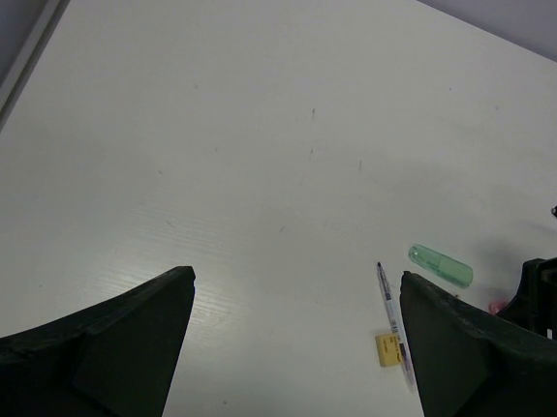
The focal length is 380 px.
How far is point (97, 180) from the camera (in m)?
0.373
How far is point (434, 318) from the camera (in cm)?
10.8
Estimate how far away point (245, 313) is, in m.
0.380
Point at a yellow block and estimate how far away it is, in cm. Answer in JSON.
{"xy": [388, 348], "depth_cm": 40.4}
